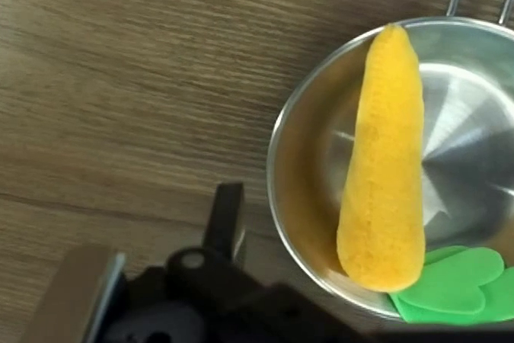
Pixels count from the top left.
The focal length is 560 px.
Could you tell me the width of the orange-yellow carrot plushie?
Answer: 2.5cm.
What's the real length of the orange-yellow carrot plushie, longest dimension?
(A) 9.5cm (B) 15.6cm
Answer: (A)
Who is nearer to the camera, the orange-yellow carrot plushie or the shiny metal pan?
(A) the shiny metal pan (B) the orange-yellow carrot plushie
Answer: (B)
